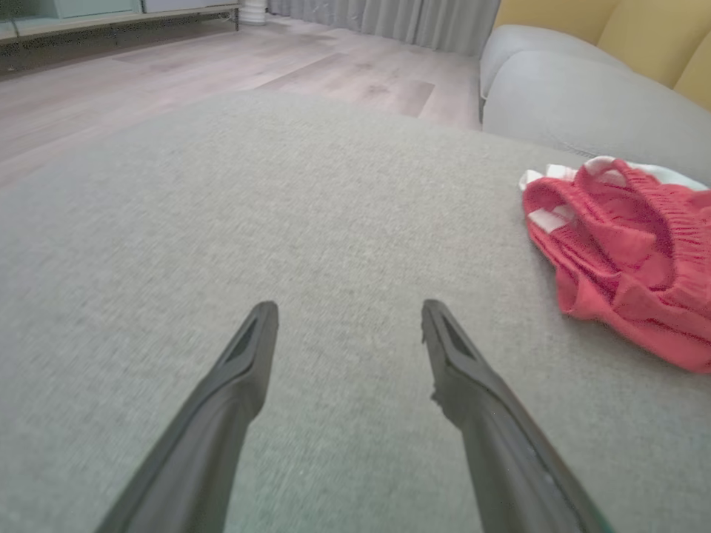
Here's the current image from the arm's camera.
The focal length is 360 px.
Range to the spot at (343, 144)? I need it in inches.
=> 12.2
Depth estimate for the spot at (268, 57), please. I need it in inches.
=> 81.7
How far is the spot at (230, 428) from me, looking through this camera? I need it in inches.
=> 2.7
Is distance camera to the spot at (495, 68) smaller than 90 inches? True or false?
=> true
I need to know which is nearer the camera, the spot at (545, 114) or the spot at (55, 442).
=> spot at (55, 442)
How far away does the spot at (309, 38) sit from the point where this was shot? I need it in inches.
=> 106.8
